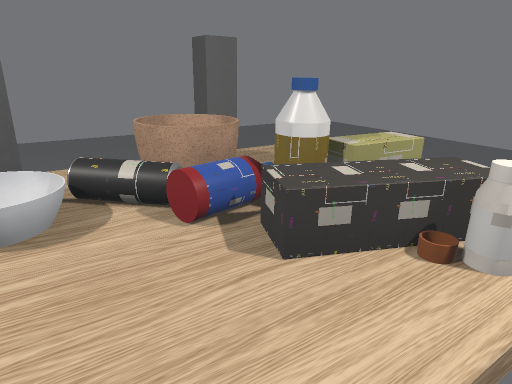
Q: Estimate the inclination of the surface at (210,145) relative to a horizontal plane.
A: 85 deg.
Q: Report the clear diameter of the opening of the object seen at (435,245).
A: 1.1 inches.
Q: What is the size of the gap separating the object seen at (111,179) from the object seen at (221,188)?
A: 0.2 inches.
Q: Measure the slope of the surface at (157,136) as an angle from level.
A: 88 deg.
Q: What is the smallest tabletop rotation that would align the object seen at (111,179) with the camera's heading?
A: 81 deg.
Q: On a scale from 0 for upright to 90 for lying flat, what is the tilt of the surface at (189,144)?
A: 4 deg.
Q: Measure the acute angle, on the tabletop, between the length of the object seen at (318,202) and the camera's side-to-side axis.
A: 13 deg.
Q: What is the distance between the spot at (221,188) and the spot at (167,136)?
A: 6.6 inches.
